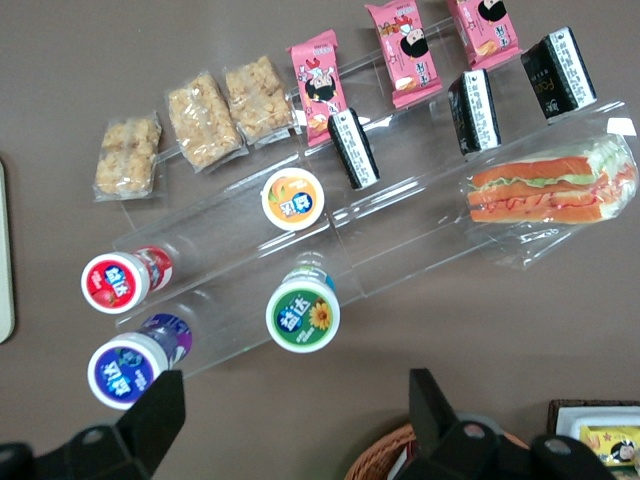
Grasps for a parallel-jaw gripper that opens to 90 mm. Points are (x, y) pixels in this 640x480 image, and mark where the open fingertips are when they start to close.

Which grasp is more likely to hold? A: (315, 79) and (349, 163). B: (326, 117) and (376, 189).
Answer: B

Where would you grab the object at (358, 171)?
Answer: [[328, 163], [376, 142]]

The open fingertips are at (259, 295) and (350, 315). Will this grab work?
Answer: Yes

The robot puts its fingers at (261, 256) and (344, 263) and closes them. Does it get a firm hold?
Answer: No

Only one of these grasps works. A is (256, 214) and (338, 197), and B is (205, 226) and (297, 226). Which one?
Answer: A

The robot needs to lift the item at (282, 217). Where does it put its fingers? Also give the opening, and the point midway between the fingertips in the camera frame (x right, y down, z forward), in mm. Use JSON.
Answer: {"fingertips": [[249, 197], [341, 193]], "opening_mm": 88, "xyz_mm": [-28, -43, 367]}

